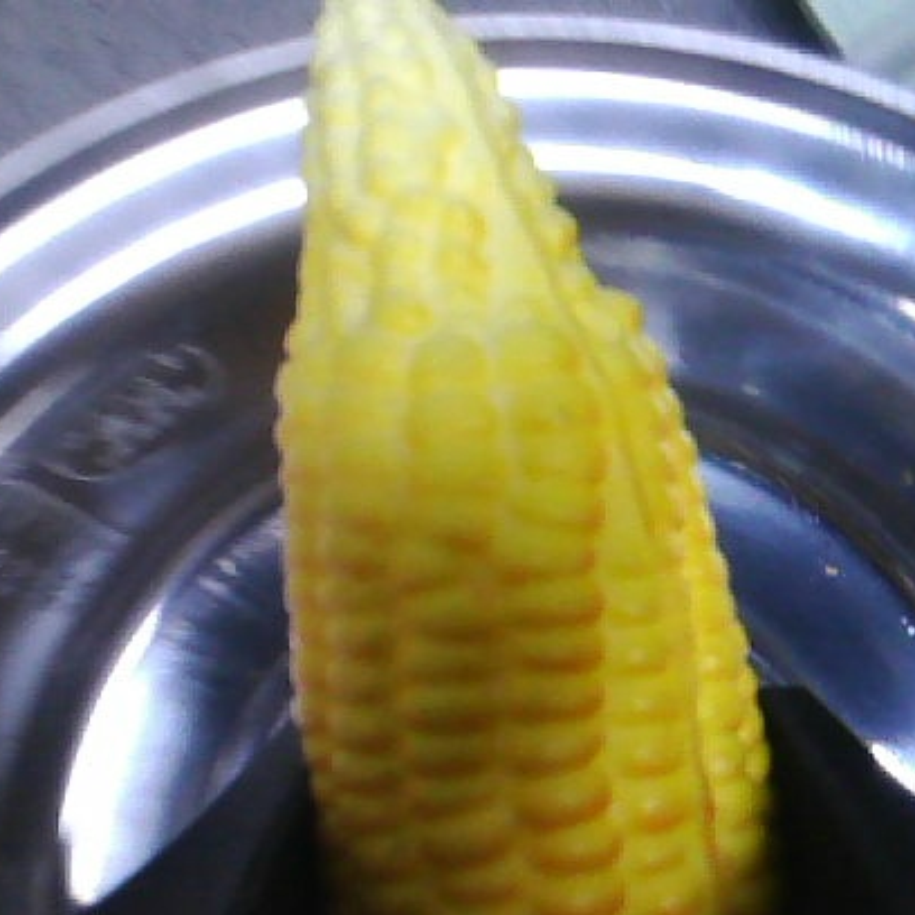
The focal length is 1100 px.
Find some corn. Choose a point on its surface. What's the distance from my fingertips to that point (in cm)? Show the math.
Where the fingertips would meet: pixel (553, 764), depth ≈ 12.0 cm
Corn: pixel (528, 718), depth ≈ 8.4 cm
Forward = object depth − fingertip depth = 8.4 − 12.0 = -3.6 cm
Right of the fingertips ≈ -0.2 cm
Down from the fingertips ≈ -1.3 cm
Total distance = √(forward² + right² + down²) = √((-3.6)² + (-0.2)² + (-1.3)²) = 3.8 cm
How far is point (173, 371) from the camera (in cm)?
16.3
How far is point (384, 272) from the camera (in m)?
0.09
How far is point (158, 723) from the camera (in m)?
0.19
